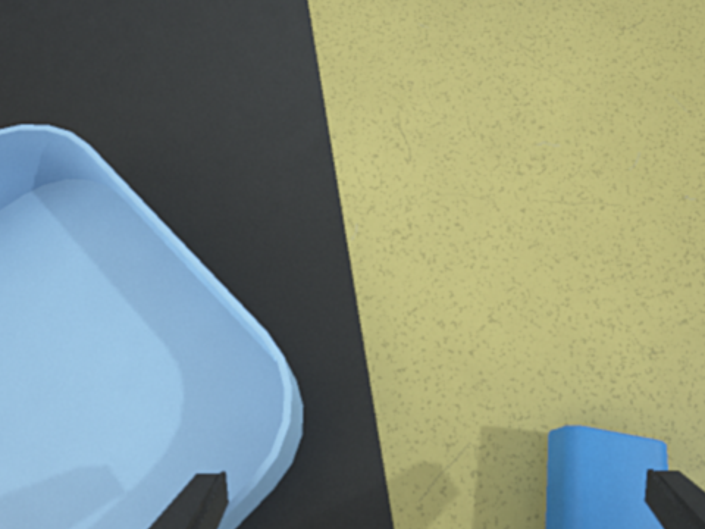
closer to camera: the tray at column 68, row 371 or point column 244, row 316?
point column 244, row 316
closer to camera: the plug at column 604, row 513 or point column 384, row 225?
plug at column 604, row 513
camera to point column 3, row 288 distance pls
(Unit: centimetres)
19.8
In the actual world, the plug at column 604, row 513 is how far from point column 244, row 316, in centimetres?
11.6
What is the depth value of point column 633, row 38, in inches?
9.9
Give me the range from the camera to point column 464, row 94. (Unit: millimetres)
237
